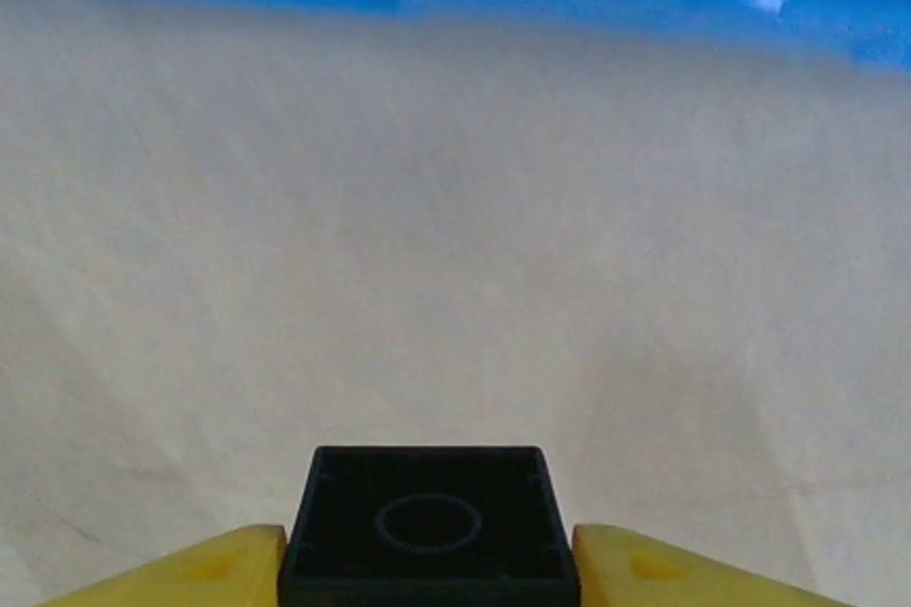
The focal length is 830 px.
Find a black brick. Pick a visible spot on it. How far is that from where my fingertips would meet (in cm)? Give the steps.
Where the fingertips would meet: pixel (428, 573), depth ~ 9.3 cm
Black brick: pixel (430, 564), depth ~ 9.0 cm
Ahead = object depth - fingertip depth = 9.0 - 9.3 = -0.3 cm
Right of the fingertips ~ 0.0 cm
Down from the fingertips ~ -0.2 cm
Distance = sqrt(ahead**2 + right**2 + down**2) = sqrt((-0.3)**2 + 0.0**2 + (-0.2)**2) = 0.4 cm
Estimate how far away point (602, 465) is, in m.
0.182
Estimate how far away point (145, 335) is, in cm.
17.8
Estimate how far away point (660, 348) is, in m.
0.180
